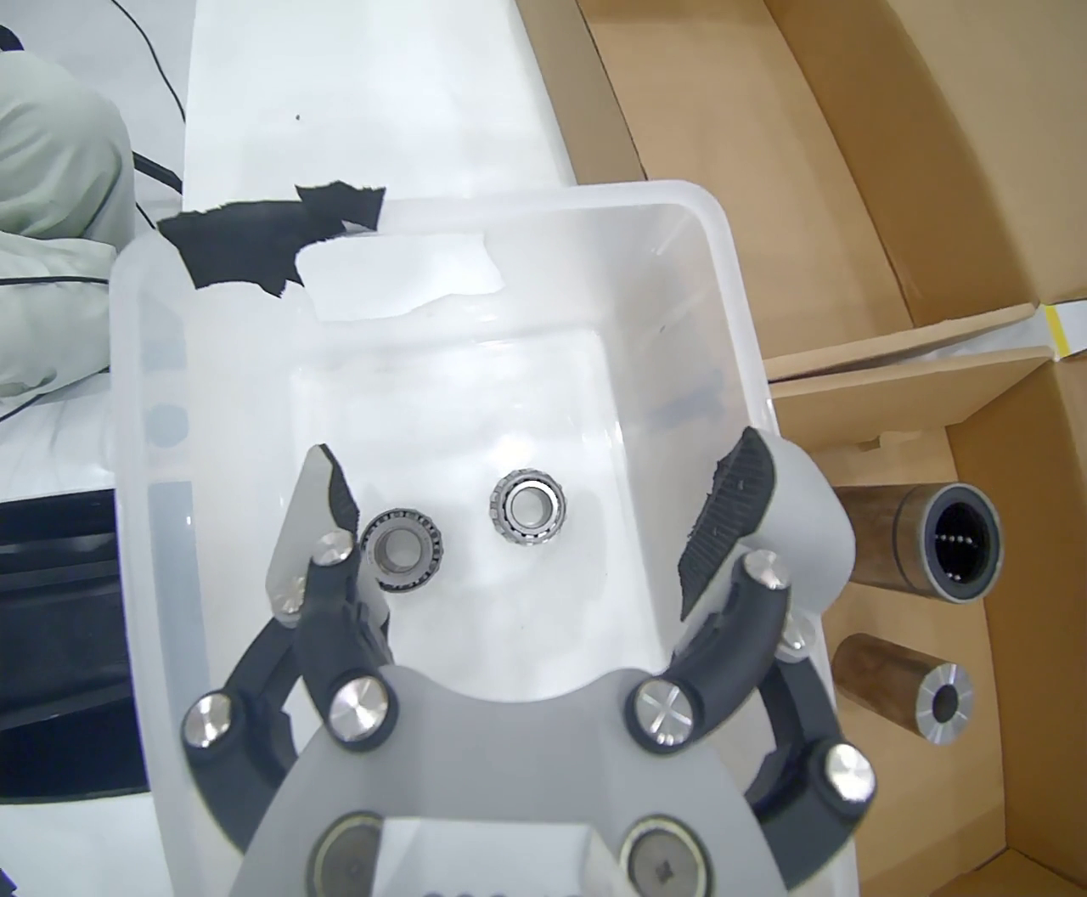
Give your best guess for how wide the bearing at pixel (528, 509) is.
Approx. 1.4 inches.
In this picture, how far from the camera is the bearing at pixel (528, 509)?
Approx. 8.0 inches.
